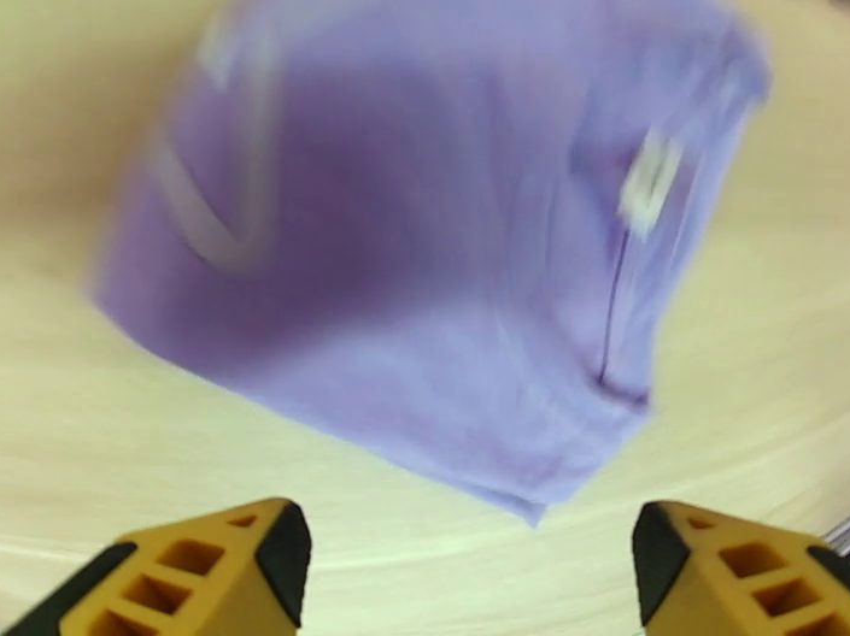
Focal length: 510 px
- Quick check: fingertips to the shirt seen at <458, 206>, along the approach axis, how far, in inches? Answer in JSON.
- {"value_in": 4.9}
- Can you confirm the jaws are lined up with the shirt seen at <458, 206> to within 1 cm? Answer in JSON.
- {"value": false}
